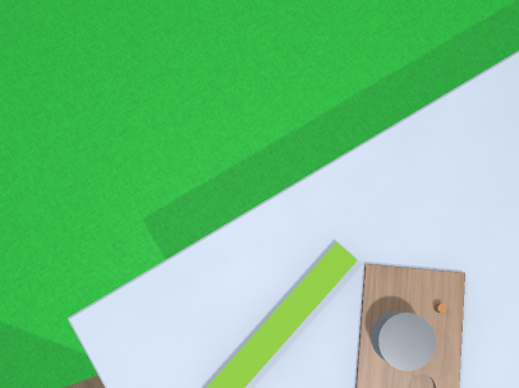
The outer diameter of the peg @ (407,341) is 1.6 in.
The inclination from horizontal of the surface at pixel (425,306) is 0°.
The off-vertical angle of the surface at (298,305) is 90°.
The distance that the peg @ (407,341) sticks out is 1.9 in.
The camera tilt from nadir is 12°.
